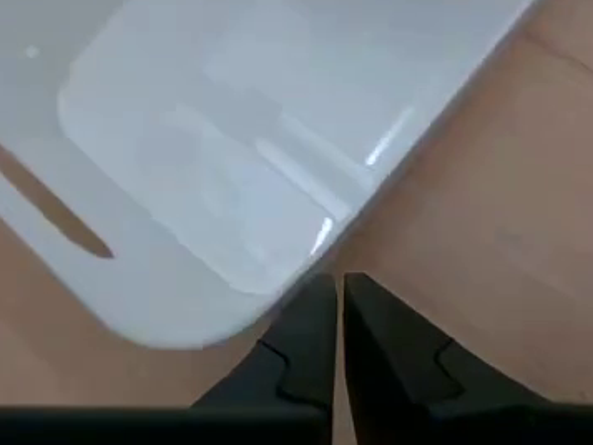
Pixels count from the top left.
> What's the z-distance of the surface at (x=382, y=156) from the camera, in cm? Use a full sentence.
In this image, the depth of the surface at (x=382, y=156) is roughly 17.8 cm.
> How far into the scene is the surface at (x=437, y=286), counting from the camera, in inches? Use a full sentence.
The distance from the camera to the surface at (x=437, y=286) is 6.7 in.
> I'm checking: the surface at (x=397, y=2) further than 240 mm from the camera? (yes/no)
No.
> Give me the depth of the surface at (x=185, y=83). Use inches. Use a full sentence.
The distance between the lens and the surface at (x=185, y=83) is 7.6 in.
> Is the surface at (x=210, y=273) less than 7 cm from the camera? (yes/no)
No.
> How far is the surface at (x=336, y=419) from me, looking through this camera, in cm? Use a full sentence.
The camera sees the surface at (x=336, y=419) at a depth of 17.2 cm.
